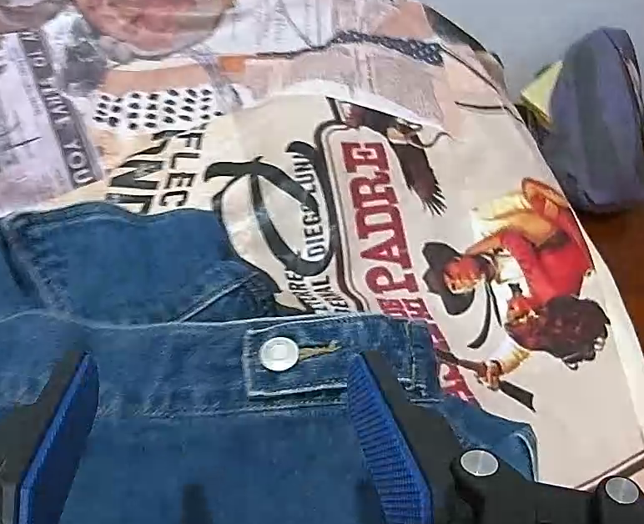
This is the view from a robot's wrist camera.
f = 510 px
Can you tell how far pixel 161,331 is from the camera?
Maybe 221 millimeters.

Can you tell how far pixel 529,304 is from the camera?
Maybe 358 millimeters.

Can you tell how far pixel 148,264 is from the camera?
Maybe 236 millimeters.

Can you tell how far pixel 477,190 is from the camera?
Maybe 406 millimeters.

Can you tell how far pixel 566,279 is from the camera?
Maybe 375 millimeters.

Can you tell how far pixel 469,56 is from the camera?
Maybe 536 millimeters.

